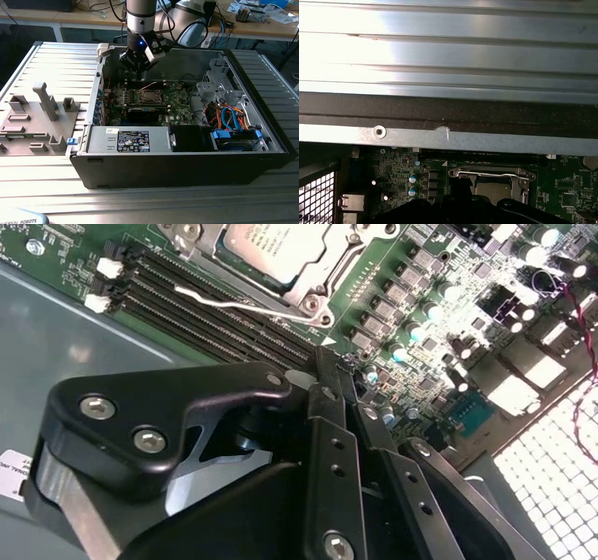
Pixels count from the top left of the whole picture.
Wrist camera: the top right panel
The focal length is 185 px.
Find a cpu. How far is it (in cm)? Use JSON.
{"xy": [490, 191], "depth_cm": 20.7}
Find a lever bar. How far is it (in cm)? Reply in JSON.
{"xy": [490, 175], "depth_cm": 21.2}
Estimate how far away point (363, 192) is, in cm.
19.3
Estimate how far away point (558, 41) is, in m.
0.236
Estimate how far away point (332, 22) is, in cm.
23.6
